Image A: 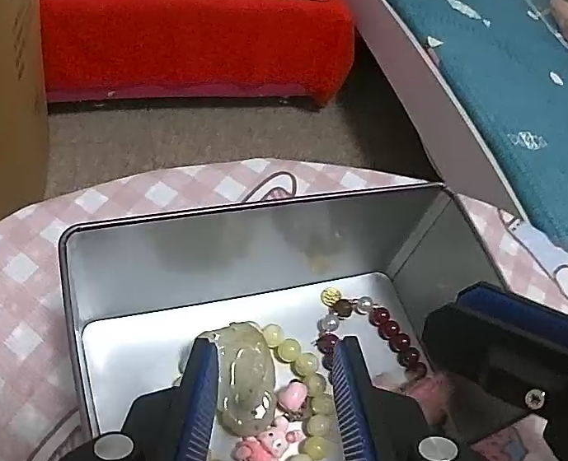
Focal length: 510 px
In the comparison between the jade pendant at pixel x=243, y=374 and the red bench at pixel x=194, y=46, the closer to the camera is the jade pendant.
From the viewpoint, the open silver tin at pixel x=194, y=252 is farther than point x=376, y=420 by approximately 3.4 inches.
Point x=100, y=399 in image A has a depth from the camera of 7.0 inches.
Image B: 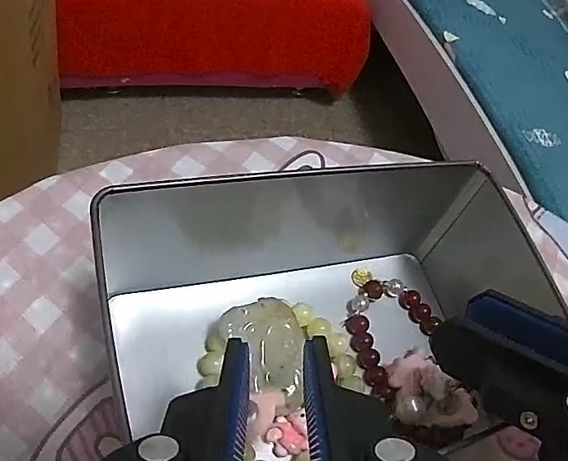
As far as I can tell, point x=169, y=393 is 6.9 inches from the camera.
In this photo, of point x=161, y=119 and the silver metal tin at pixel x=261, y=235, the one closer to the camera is the silver metal tin at pixel x=261, y=235.
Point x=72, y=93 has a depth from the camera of 47.6 inches.
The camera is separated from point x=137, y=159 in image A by 46.5 inches.
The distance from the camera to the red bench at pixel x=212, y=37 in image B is 44.0 inches.
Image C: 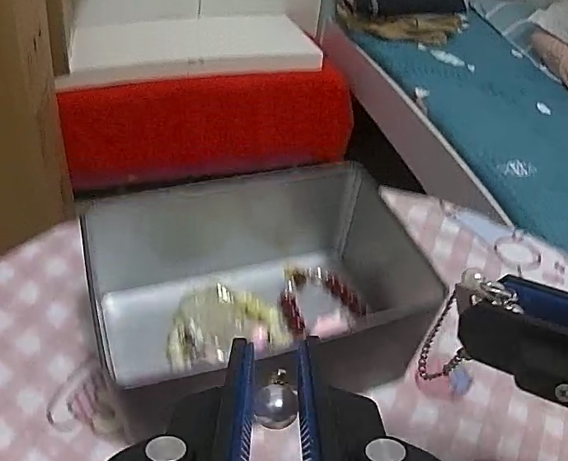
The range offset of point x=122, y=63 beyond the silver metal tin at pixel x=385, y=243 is 34.9 inches.
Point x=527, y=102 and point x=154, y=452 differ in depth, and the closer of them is point x=154, y=452.
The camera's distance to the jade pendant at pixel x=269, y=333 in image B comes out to 7.2 inches.
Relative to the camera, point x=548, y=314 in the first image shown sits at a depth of 5.1 inches.
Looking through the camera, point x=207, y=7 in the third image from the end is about 40.8 inches away.
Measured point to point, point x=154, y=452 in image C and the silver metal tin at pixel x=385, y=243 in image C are 7.5 inches apart.
